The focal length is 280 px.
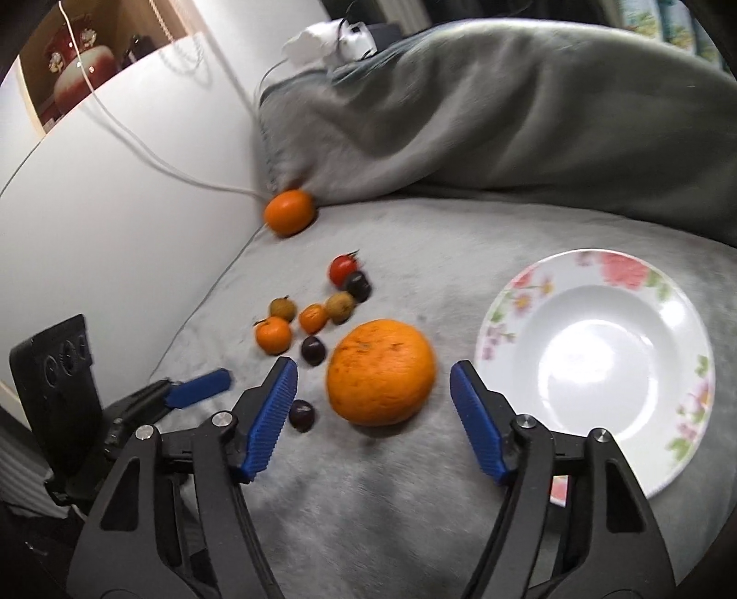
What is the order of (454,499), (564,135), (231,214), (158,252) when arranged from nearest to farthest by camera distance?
1. (454,499)
2. (564,135)
3. (158,252)
4. (231,214)

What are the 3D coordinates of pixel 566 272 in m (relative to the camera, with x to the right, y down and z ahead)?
(0.144, -0.014, 0.174)

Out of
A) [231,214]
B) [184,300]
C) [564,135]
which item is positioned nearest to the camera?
[564,135]

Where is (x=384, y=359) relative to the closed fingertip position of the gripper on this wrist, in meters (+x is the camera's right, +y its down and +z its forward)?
(0.006, 0.002, 0.029)

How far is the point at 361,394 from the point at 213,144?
0.44 m

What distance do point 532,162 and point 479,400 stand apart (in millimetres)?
253

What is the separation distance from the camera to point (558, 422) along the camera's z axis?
13.0cm

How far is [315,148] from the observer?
0.37 metres

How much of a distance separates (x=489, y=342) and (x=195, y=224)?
1.406 ft

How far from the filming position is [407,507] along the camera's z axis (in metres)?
0.14

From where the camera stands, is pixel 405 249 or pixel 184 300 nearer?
pixel 405 249

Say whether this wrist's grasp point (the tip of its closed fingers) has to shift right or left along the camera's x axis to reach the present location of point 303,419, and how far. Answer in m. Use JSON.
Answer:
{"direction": "left", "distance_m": 0.052}

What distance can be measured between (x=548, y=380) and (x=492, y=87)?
0.25 m

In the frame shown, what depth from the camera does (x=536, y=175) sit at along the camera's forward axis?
0.24 m

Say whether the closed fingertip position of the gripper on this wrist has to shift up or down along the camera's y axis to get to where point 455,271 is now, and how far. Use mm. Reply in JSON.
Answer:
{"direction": "up", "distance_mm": 54}

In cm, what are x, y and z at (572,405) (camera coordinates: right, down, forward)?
(12.6, 7.1, 13.4)

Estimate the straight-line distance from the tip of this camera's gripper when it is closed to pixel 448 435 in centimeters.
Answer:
8.0

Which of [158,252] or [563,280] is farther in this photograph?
[158,252]

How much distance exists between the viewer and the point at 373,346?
16.6cm

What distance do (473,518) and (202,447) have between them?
0.491 feet

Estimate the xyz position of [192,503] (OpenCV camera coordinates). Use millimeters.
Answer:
(-169, 201, 170)

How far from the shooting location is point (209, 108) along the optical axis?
1.090ft

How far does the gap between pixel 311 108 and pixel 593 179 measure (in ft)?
1.17

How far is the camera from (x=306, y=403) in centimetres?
20.2

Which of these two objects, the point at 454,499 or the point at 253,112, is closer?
the point at 454,499

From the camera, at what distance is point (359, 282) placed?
260mm

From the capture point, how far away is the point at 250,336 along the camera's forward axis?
293 mm
